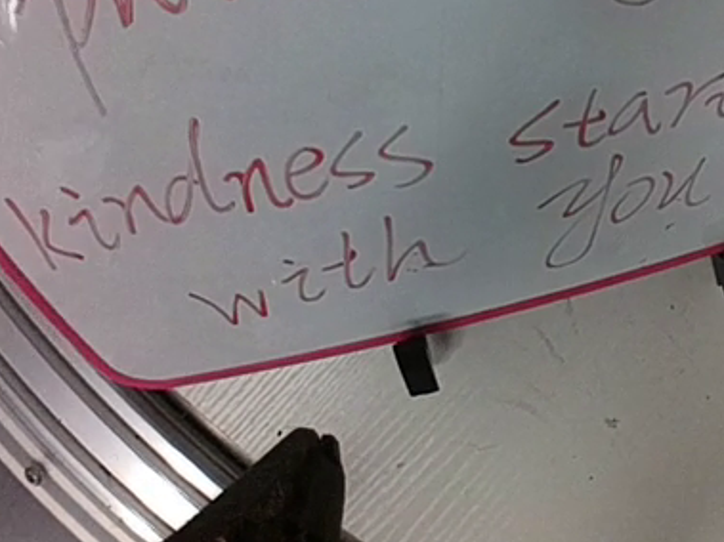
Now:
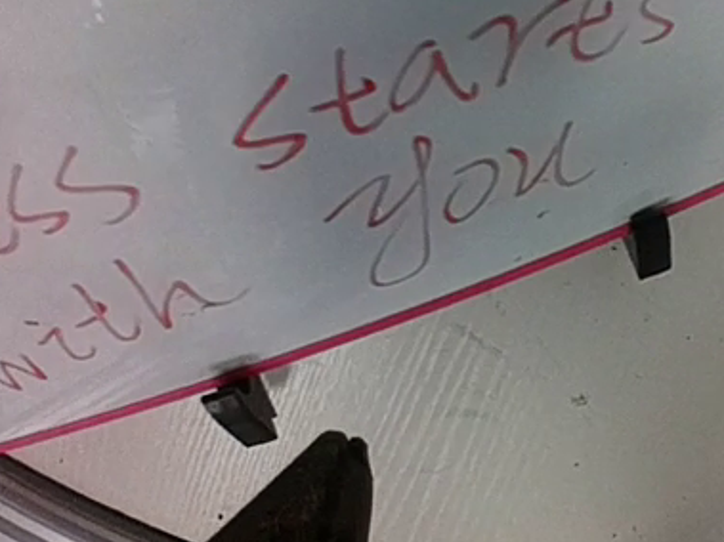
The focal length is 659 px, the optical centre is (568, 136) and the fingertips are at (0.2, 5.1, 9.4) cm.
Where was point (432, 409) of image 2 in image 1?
[495, 394]
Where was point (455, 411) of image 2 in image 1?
[513, 401]
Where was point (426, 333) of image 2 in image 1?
[517, 331]
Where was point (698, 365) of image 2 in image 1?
[709, 422]
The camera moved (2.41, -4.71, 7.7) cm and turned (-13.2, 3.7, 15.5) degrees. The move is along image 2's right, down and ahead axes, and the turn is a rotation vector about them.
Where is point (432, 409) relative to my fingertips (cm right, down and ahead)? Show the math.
In image 1: (495, 394)
Lens distortion: large, but it mostly cancels out here
With the camera's turn undone = (495, 394) rotated by (13.2, -3.7, -15.5) degrees = (506, 248)
Disparity in y = 248 - 409 = -161 px
Pixels from centre = 248 - 136 = 112 px
Depth = (focal length · move down - pixels from centre · move ahead) / disparity = (659 · (-4.71) - 112 · 7.7) / (-161) = (-3103.89 - 862.4) / (-161) = -3966.29 / (-161) = 24.6 cm
Right of the camera ≈ -5.5 cm
Down from the camera ≈ 11.0 cm
Offset = (right, down, depth) - fingertips = (-5.5, 11.0, 24.6) - (0.2, 5.1, 9.4) = (-5.7, 5.9, 15.2) cm
Between the fingers? no
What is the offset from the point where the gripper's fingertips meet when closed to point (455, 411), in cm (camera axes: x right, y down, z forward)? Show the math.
In image 1: (513, 401)
Lens distortion: large, but it mostly cancels out here
With the camera's turn undone = (513, 401) rotated by (13.2, -3.7, -15.5) degrees = (524, 249)
Disparity in y = 249 - 411 = -162 px
Pixels from centre = 249 - 136 = 113 px
Depth = (focal length · move down - pixels from centre · move ahead) / disparity = (659 · (-4.71) - 113 · 7.7) / (-162) = (-3103.89 - 870.1) / (-162) = -3973.99 / (-162) = 24.5 cm
Right of the camera ≈ -4.5 cm
Down from the camera ≈ 11.0 cm
Offset = (right, down, depth) - fingertips = (-4.5, 11.0, 24.5) - (0.2, 5.1, 9.4) = (-4.7, 5.9, 15.1) cm
Between the fingers? no
